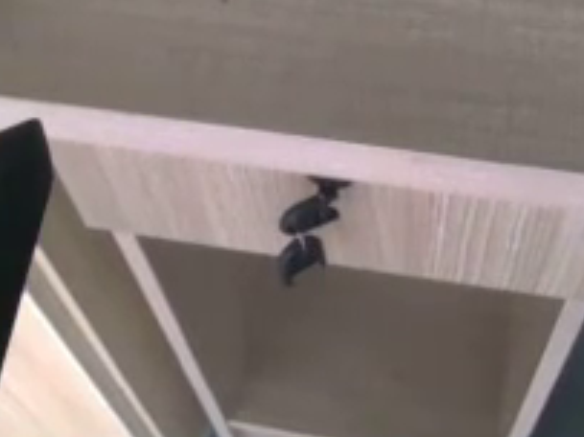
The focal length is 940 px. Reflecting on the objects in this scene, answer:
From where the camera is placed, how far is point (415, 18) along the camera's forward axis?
1.390 ft

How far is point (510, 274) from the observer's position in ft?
1.65

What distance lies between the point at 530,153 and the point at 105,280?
0.38 metres

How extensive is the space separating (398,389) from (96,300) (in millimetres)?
399

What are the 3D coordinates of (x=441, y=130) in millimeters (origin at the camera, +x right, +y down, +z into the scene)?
(64, -37, 392)

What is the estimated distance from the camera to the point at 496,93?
401 mm

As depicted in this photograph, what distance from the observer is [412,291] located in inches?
39.51

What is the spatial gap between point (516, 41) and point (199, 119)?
5.73 inches

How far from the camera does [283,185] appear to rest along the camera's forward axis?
0.46m

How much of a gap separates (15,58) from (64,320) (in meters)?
0.26

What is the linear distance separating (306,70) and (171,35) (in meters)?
0.07

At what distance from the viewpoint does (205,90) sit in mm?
410

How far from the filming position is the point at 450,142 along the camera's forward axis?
0.39m

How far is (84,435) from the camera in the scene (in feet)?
2.84

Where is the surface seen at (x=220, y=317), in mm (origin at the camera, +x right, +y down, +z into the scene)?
(-64, 90, 851)

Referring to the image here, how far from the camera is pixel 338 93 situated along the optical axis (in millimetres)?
405

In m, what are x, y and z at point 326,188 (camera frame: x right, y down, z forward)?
(0.017, -0.014, 0.433)
